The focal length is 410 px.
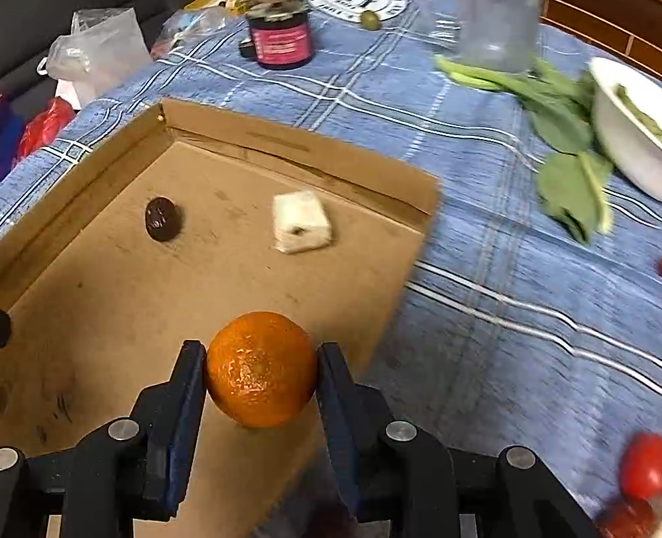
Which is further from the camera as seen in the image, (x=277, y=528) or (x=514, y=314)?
(x=514, y=314)

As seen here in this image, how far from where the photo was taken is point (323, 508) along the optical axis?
149 millimetres

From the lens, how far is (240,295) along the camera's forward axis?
0.20 meters

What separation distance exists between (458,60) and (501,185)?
163 millimetres

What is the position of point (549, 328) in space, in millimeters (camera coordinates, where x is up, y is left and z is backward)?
(-33, -118, -194)

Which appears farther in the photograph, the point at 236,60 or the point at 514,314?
the point at 236,60

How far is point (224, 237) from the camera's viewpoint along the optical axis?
0.741 ft

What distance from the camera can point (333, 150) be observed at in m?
0.22

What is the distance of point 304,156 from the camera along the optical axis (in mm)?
231

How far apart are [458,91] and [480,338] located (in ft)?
0.73

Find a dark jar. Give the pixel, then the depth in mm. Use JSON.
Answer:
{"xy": [279, 34], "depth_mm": 310}

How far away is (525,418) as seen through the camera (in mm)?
169

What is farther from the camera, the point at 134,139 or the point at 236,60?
the point at 236,60

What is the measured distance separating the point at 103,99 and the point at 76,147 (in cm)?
8.0

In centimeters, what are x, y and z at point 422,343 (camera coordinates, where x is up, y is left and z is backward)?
(-3.6, -4.5, -19.3)

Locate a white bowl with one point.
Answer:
(654, 134)

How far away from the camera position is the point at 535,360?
18.5cm

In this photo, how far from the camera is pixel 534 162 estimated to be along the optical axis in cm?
26.2

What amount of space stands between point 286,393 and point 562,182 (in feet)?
0.82
